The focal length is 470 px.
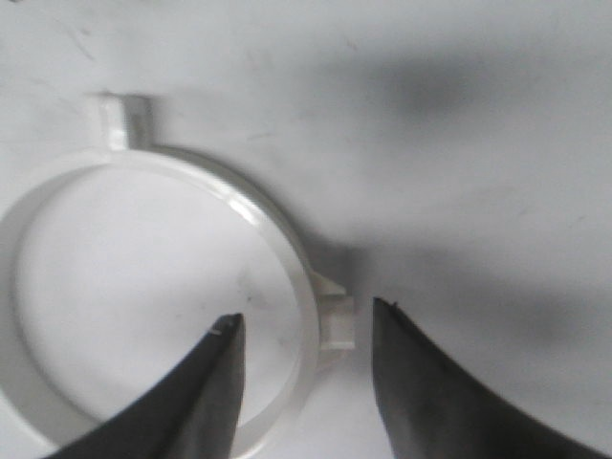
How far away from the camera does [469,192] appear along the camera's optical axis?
0.535ft

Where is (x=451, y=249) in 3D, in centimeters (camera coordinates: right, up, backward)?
(5.3, -1.1, -16.7)

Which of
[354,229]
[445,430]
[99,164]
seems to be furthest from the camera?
[354,229]

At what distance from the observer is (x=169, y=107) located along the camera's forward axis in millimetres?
160

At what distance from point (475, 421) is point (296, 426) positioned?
128 millimetres

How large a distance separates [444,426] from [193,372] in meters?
0.043

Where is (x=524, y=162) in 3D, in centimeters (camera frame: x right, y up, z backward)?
(7.5, 1.9, -16.0)

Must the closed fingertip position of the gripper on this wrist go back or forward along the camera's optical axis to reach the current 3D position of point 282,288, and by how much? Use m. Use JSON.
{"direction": "forward", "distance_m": 0.056}

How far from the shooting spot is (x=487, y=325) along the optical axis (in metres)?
0.172

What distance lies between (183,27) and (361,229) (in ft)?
0.297

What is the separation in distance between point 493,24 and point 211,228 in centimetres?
11.5

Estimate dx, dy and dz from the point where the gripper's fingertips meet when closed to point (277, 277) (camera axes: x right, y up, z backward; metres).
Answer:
(-0.012, 0.010, -0.055)

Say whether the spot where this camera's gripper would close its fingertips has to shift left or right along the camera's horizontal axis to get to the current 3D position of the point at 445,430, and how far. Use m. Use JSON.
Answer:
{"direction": "right", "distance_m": 0.018}

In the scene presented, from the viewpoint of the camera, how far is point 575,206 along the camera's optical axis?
163 mm

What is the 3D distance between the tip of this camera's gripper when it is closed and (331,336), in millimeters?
45

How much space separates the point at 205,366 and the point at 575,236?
138mm

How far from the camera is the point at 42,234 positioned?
0.558 ft

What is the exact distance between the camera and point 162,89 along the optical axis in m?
0.159

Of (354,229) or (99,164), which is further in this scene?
(354,229)

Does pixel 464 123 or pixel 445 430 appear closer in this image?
pixel 445 430

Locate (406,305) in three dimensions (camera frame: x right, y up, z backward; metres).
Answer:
(0.038, -0.032, -0.172)

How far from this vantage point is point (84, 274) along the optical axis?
173mm

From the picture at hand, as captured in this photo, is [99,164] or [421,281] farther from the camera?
[421,281]

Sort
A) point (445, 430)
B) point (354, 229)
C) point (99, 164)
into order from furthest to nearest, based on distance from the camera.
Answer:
point (354, 229) > point (99, 164) > point (445, 430)

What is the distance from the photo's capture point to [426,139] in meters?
0.160

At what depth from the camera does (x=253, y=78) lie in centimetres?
15.8

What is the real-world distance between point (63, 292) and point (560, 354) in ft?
0.600
